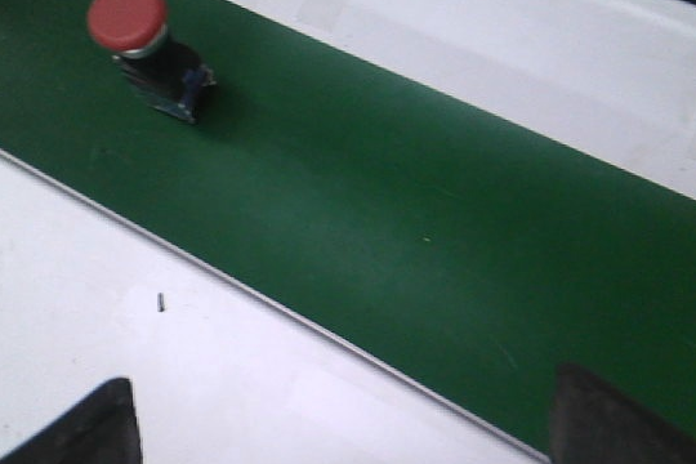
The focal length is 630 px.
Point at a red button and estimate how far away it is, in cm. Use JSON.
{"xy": [126, 16], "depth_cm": 26.8}
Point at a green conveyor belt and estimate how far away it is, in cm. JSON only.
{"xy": [467, 248], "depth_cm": 32.7}
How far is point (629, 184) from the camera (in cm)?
32.6
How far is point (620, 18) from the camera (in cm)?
43.5
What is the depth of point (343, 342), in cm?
32.8
